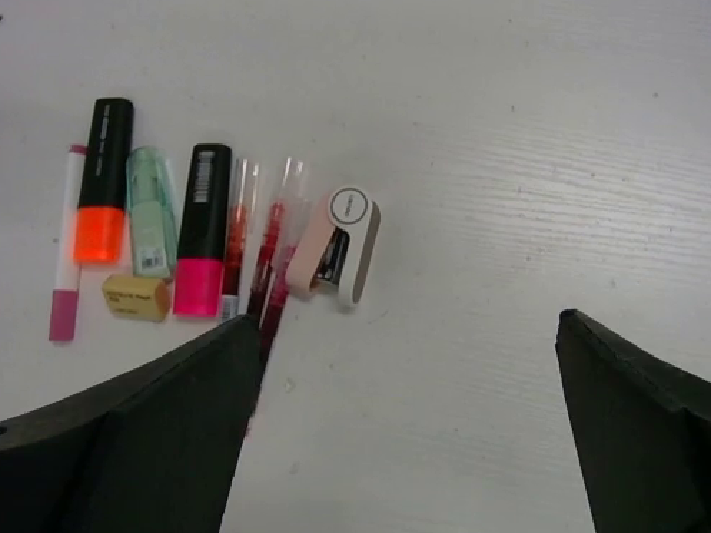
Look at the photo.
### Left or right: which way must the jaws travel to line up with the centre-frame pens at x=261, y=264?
left

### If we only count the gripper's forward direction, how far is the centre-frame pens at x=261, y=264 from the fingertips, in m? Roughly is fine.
approx. 0.13 meters

